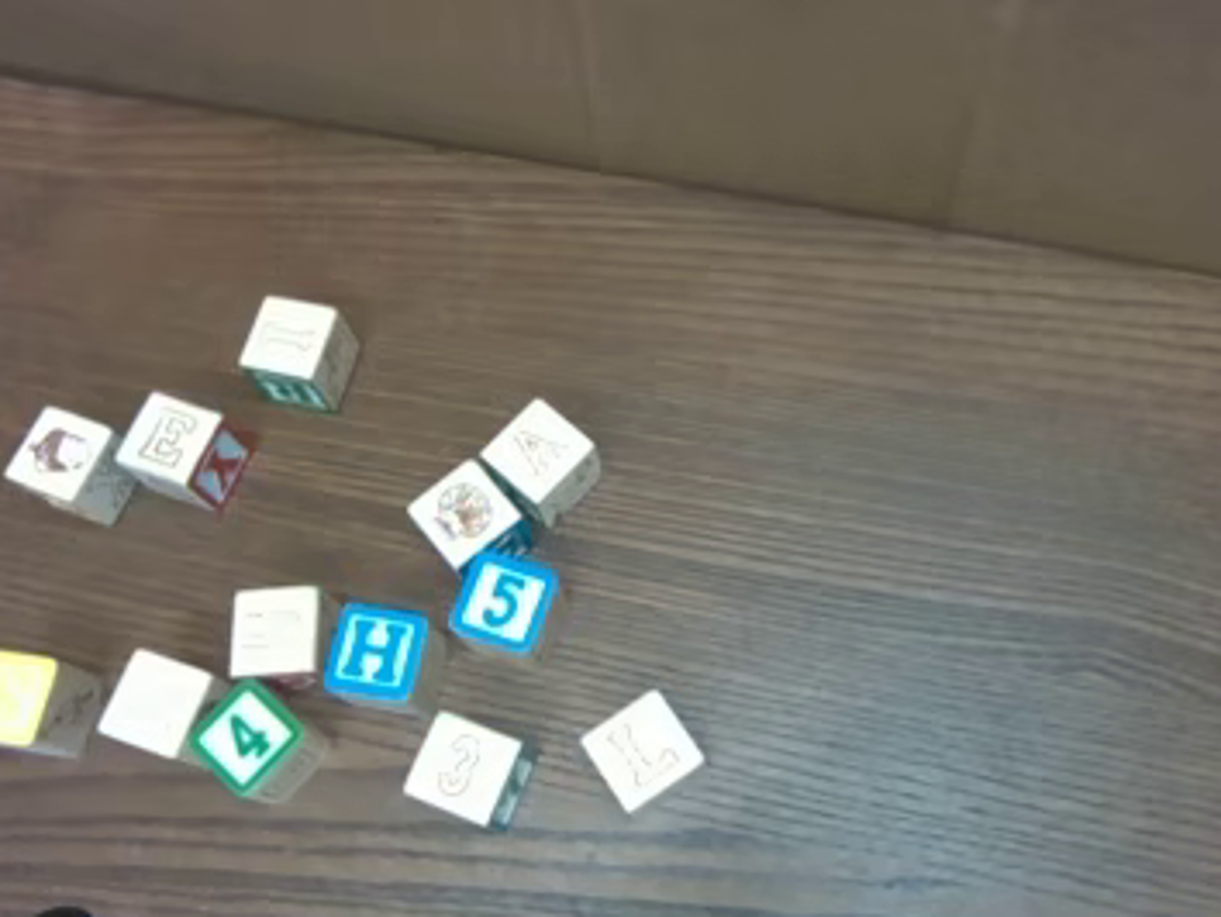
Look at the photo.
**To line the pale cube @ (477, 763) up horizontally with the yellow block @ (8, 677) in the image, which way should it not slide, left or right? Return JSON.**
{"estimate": "right"}

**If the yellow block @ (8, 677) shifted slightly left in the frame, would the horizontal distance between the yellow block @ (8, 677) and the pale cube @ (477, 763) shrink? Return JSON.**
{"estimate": "no"}

